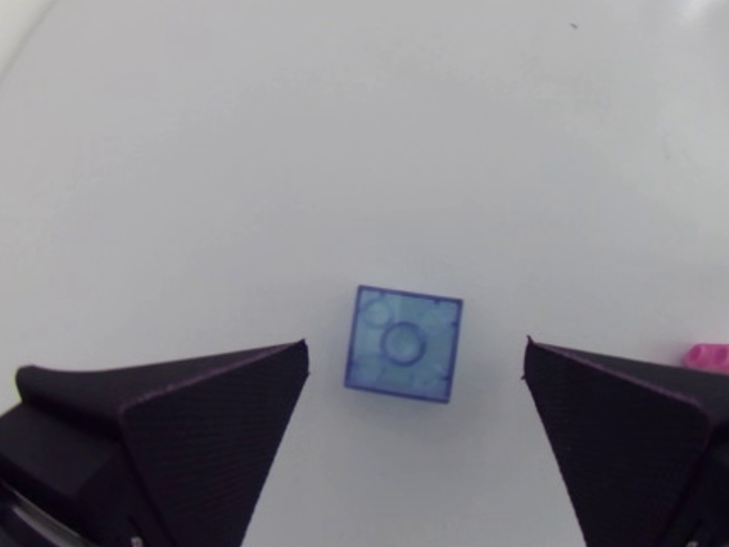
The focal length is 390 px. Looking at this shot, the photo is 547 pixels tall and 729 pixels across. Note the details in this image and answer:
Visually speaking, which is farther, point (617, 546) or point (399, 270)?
point (399, 270)

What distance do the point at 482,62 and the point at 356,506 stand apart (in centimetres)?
18.0

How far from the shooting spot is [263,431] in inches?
3.29

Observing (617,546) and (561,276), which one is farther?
(561,276)

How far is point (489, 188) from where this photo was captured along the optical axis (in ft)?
0.42

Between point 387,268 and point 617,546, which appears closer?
point 617,546

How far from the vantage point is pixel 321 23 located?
152 millimetres

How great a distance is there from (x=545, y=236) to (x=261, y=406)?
10.5cm

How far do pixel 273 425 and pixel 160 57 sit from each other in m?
0.20

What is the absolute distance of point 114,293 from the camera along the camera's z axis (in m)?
0.15

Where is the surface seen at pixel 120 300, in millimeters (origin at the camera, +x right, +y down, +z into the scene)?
(-115, 14, 154)

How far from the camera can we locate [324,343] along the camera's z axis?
13.3 centimetres

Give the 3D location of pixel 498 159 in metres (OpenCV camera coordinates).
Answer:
(0.048, -0.041, 0.129)

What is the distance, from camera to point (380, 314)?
0.11 meters

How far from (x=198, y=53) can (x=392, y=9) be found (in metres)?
0.10

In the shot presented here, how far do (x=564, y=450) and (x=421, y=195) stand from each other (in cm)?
9.5

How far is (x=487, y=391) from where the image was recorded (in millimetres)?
121

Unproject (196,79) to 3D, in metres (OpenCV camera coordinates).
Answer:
(-0.087, -0.094, 0.162)

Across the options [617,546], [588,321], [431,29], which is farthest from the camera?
[431,29]

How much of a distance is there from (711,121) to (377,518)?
0.22 m

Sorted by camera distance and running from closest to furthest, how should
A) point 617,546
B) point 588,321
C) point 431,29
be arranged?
point 617,546
point 588,321
point 431,29

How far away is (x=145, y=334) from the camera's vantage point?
5.87 inches

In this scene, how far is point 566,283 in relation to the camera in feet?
0.39
